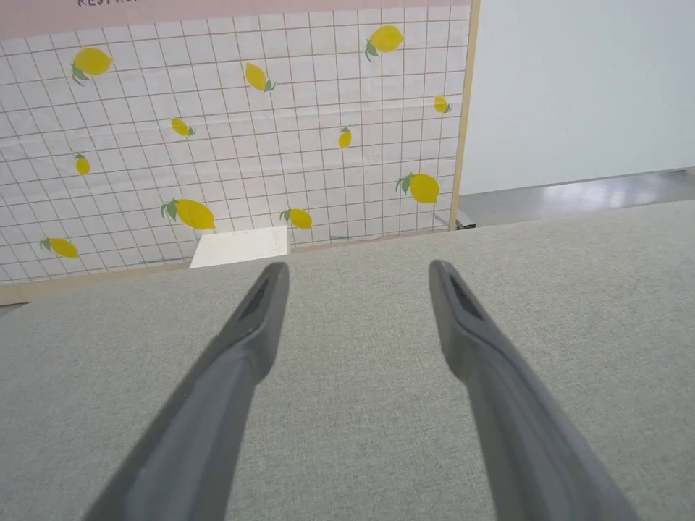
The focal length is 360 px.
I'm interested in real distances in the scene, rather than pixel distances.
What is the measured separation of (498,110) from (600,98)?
0.353 meters

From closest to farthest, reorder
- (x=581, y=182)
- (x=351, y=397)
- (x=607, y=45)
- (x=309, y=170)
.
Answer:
(x=351, y=397) → (x=309, y=170) → (x=607, y=45) → (x=581, y=182)

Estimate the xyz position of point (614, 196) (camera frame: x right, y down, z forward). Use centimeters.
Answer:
(97.1, -23.4, 126.2)

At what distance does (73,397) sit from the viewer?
26.6cm

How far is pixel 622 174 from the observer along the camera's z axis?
4.162ft

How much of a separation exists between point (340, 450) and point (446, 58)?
0.833 meters

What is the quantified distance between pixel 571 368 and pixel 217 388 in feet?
0.897

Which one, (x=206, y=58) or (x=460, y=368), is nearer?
(x=460, y=368)

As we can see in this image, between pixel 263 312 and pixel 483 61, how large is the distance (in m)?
1.114

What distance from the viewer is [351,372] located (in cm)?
26.6

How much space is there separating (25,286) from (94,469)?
99.1cm

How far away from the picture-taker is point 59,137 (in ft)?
2.377

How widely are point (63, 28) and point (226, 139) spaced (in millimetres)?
353

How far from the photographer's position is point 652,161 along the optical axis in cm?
125.6

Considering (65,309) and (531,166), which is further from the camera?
(531,166)

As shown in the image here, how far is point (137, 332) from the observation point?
32.1cm

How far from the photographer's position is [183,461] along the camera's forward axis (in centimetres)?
5.7

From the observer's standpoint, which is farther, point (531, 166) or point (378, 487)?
point (531, 166)

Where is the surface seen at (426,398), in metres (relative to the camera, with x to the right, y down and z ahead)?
(0.055, 0.095, 0.246)

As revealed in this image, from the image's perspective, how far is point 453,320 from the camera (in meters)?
0.086

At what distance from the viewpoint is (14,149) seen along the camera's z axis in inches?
28.30

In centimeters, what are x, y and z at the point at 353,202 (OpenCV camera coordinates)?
(1.6, -15.6, 94.1)

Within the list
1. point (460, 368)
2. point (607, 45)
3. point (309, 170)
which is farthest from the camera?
point (607, 45)
